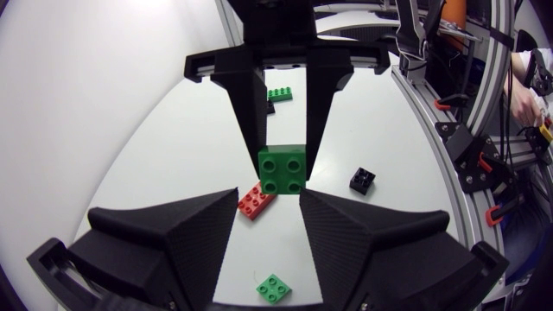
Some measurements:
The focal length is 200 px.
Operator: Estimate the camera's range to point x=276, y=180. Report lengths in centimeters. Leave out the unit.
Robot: 12.8
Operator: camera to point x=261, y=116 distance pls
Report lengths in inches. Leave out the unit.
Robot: 5.6
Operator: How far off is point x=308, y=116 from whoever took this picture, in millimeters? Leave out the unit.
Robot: 121
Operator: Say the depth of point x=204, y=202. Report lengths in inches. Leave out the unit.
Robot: 2.9
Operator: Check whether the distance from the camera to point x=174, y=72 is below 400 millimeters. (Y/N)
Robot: N
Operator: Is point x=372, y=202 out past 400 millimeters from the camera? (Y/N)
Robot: N
